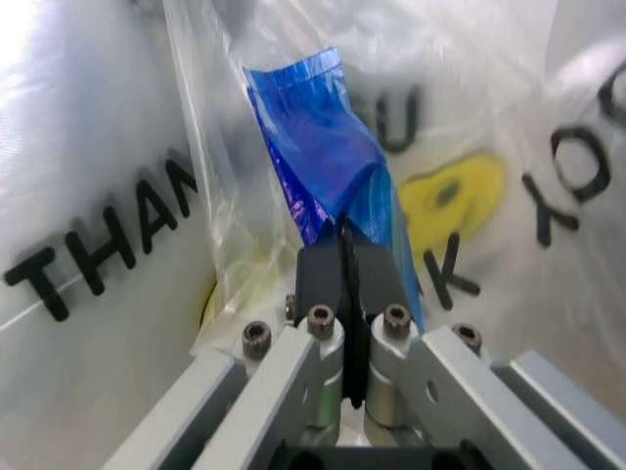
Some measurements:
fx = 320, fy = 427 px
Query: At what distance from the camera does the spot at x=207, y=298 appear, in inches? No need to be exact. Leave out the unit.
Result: 9
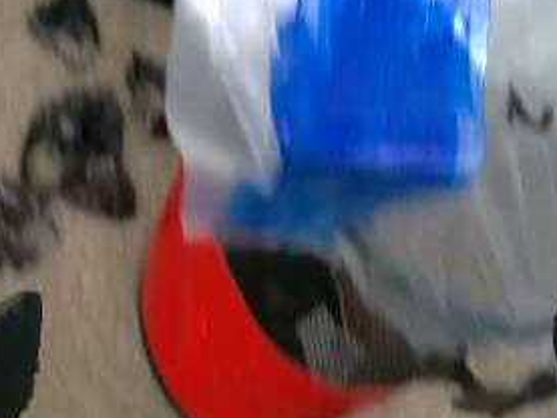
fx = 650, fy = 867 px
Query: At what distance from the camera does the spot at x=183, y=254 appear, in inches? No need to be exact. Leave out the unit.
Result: 16
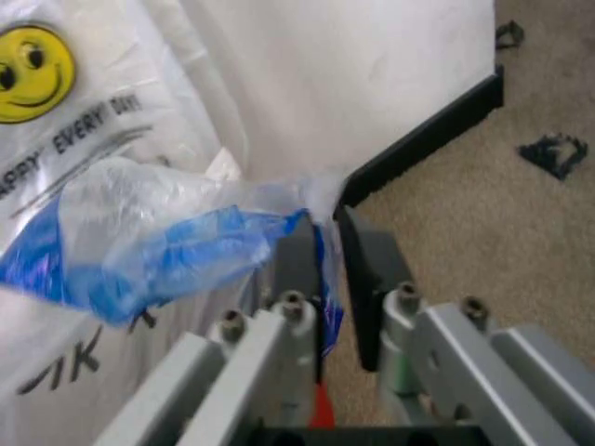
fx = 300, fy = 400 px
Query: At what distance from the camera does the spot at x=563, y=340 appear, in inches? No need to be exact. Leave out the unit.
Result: 12
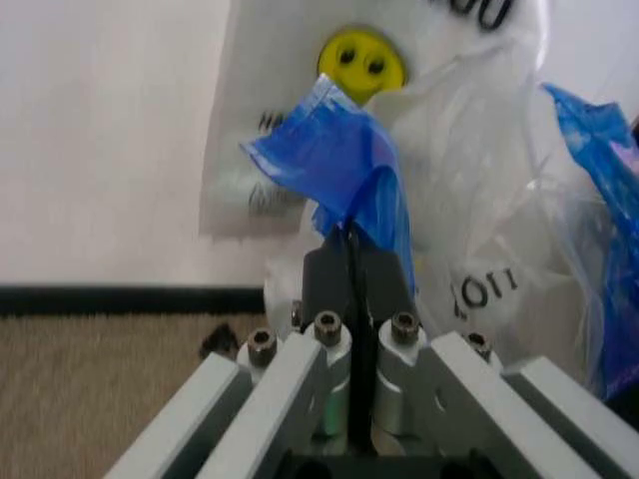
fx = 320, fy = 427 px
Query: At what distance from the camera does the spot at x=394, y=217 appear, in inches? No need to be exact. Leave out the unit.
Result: 5
